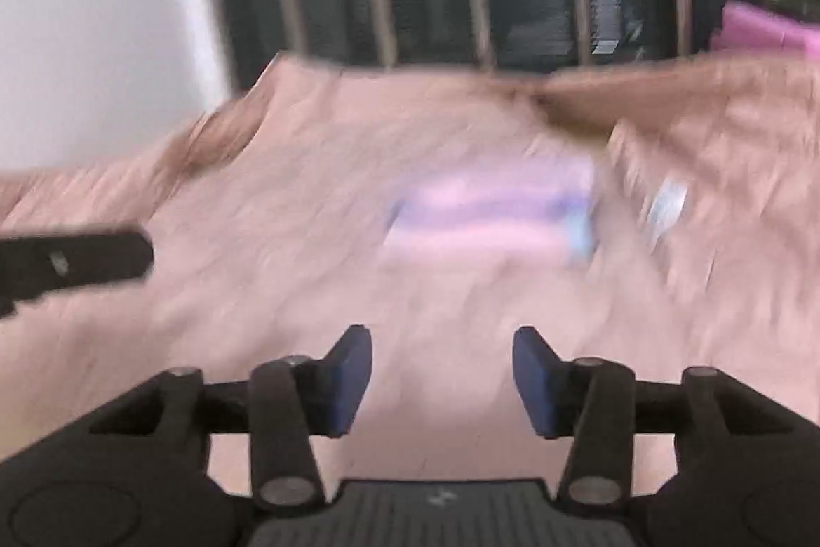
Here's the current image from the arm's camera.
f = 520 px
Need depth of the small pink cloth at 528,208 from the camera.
34.2 cm
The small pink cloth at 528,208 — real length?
13.6 cm
